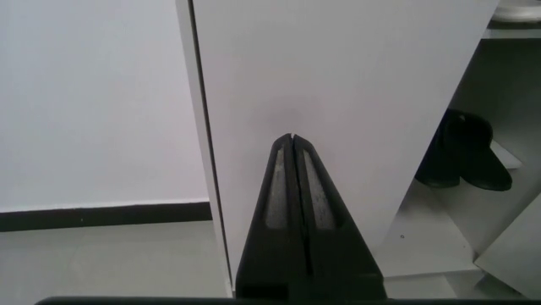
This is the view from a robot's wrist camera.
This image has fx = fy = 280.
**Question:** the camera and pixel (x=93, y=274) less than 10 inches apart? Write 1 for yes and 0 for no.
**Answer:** 0

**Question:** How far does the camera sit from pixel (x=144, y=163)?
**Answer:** Its depth is about 23.9 inches.

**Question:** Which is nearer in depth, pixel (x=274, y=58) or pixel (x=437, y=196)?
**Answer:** Pixel (x=274, y=58), I think.

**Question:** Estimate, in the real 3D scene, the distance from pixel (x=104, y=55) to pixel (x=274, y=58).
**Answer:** ~15.3 inches

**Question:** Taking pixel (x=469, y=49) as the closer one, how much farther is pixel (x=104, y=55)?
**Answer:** 9.2 inches, approximately.

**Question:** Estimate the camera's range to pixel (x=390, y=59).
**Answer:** It's roughly 8.7 inches from the lens.

